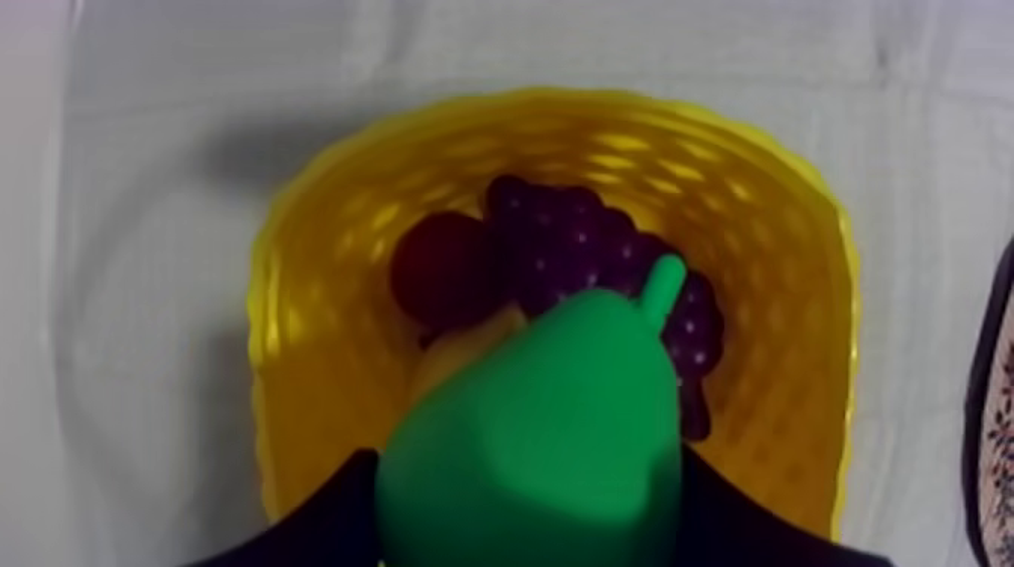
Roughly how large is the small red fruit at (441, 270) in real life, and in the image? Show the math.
Actual size ≈ 5.0 cm
Edges: (424, 217), (461, 328)
Size in pixels = sqrt((461 - 424)^2 + (328 - 217)^2) = 117 px
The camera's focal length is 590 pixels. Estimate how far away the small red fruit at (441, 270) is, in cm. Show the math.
Depth = focal length * actual size / size in pixels = 590 * 5.0 / 117 = 25.2 cm
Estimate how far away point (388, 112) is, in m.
0.281
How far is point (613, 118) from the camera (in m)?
0.183
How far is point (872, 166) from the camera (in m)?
0.259
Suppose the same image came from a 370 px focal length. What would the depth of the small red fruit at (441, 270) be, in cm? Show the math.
Depth = focal length * actual size / size in pixels = 370 * 5.0 / 117 = 15.8 cm
